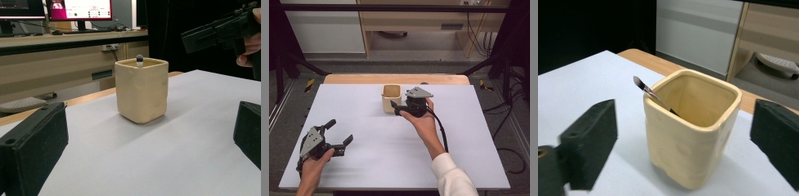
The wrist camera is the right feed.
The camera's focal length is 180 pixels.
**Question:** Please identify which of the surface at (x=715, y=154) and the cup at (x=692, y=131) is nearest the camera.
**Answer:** It's the cup at (x=692, y=131).

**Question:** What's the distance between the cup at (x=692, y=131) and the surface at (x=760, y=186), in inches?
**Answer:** Looks like 5.5 in.

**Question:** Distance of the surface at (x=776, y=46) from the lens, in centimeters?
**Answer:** 116.0 cm.

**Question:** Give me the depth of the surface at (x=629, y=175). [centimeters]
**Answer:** I'd say 22.2 cm.

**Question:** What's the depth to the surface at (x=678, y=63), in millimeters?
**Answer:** It's 1643 mm away.

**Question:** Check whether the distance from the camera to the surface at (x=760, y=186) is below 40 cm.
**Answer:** Yes

